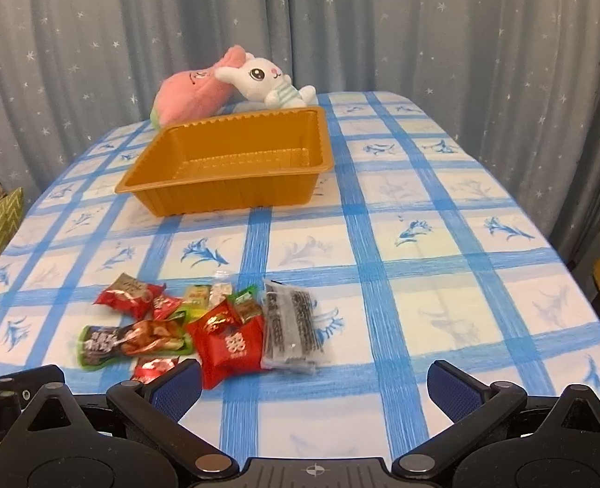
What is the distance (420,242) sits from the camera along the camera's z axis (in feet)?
1.176

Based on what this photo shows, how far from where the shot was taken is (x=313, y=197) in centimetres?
44.5

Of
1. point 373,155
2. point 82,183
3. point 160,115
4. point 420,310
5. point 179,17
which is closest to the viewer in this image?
point 420,310

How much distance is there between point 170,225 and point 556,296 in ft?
1.495

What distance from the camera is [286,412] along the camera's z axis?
226mm

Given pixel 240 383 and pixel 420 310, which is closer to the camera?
pixel 240 383

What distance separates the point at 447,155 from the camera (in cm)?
51.4

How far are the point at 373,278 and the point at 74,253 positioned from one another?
0.391 meters

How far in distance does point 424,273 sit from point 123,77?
0.928m

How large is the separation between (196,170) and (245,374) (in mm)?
378

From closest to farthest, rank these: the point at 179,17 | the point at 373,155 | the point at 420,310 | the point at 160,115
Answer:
the point at 420,310 → the point at 373,155 → the point at 160,115 → the point at 179,17

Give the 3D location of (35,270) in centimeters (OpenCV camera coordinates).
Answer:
(-37.5, 2.6, 38.6)

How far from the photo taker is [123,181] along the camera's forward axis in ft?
1.328

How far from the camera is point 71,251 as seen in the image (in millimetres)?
412

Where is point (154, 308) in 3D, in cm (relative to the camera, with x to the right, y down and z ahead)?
(-13.5, 5.6, 29.7)

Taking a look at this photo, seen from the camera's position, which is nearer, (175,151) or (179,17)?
(175,151)

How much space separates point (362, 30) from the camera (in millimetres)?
794

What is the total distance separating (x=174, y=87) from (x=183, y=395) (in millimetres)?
686

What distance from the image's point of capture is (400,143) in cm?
55.7

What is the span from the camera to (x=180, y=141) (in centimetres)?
54.4

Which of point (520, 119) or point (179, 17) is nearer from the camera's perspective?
point (179, 17)

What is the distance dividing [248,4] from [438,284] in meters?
0.765

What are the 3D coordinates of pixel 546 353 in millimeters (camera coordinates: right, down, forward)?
(210, 88, 229)
